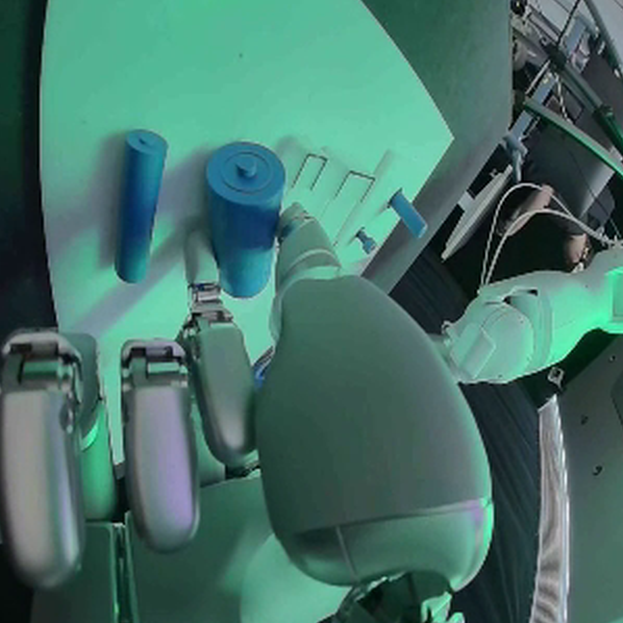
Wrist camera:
- Estimate the camera's range to the short blue plastic cylinder at [246, 215].
- 10.4 cm
- What's the distance to the spot at [105, 321] from the camera position?
- 11.8 cm
- how far between the spot at [442, 109] and the short blue plastic cylinder at [246, 215]
- 24.5 cm
- delta depth the spot at [192, 234] vs the spot at [36, 123]?
- 7.5 cm
- is the spot at [417, 88] further away than 40 cm from cam
Yes or no?
- no
- What's the additional depth of the spot at [442, 109] compared with the spot at [36, 163]?
- 18.2 cm
- Depth of the spot at [490, 123] from the viewer?
- 40.8 cm
